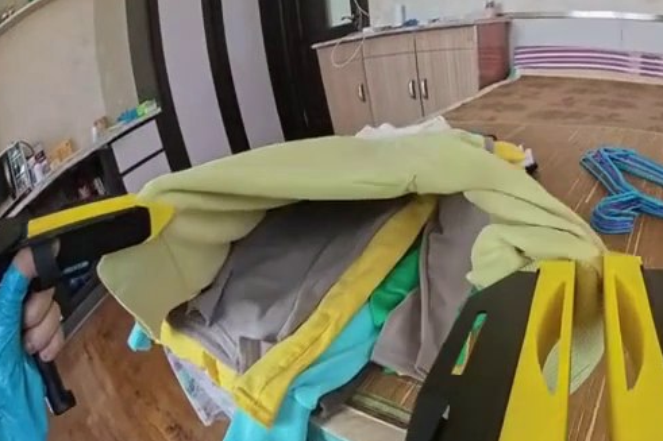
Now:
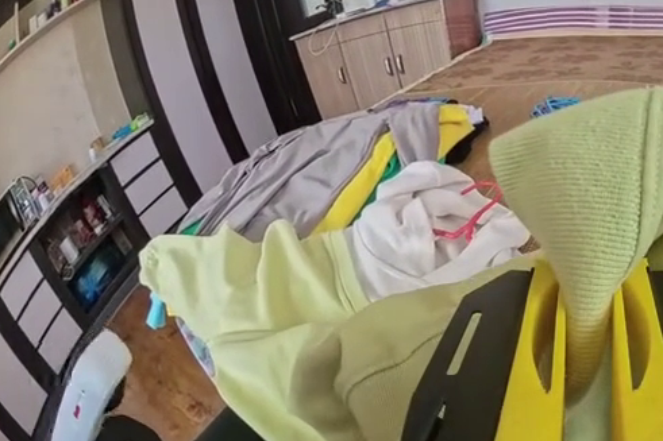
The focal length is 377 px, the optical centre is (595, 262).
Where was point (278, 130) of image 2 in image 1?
[287, 137]
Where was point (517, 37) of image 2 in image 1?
[547, 74]
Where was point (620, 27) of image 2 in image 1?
[650, 75]
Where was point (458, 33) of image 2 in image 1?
[487, 63]
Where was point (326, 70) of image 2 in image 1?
[345, 85]
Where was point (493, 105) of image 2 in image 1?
[536, 146]
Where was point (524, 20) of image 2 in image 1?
[555, 58]
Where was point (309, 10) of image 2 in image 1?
[334, 20]
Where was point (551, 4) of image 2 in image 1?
[584, 45]
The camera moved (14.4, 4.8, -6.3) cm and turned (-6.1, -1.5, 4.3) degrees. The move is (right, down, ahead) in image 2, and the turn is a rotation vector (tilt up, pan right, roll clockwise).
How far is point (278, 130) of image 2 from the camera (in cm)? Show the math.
Same point in image 1: (287, 137)
Lens distortion: too large to triangulate
Depth by eye ≈ 273.5 cm
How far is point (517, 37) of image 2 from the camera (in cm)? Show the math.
Same point in image 1: (547, 74)
Lens distortion: too large to triangulate
Depth by eye ≈ 214.2 cm
